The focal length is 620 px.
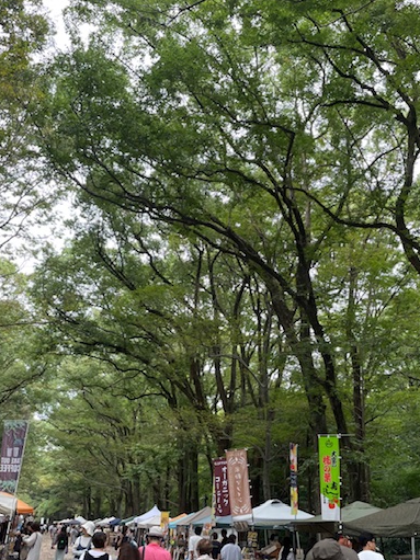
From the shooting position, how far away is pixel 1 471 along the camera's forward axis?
16291mm

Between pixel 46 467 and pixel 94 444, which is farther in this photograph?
pixel 46 467

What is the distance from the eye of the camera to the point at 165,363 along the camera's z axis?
63.0 ft

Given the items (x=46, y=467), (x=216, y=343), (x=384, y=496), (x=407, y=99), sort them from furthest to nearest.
(x=46, y=467), (x=384, y=496), (x=216, y=343), (x=407, y=99)

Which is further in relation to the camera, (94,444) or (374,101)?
(94,444)

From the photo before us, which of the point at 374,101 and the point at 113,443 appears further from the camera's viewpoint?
the point at 113,443

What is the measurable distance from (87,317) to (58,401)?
18250 mm

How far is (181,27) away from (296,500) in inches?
369

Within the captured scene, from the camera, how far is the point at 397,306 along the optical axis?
1732 cm

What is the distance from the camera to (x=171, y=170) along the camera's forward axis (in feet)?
41.1

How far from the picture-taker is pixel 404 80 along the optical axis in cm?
1033

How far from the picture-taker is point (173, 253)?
20379 mm

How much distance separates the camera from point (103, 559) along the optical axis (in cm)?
562

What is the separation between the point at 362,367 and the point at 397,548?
616cm

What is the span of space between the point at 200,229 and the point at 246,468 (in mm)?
6080

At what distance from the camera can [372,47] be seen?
37.2 ft

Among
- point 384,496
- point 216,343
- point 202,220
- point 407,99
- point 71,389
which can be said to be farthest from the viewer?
point 71,389

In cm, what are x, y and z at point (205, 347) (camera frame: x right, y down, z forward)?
(-12, 187, 1702)

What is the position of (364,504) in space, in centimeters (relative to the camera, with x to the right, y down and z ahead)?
(326, 474, 1311)

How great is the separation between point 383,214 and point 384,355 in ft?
9.69

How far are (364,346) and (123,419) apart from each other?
22716 millimetres

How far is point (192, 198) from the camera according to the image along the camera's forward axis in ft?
43.3

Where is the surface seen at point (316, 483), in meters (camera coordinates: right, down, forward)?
(3.24, 6.22, 18.89)
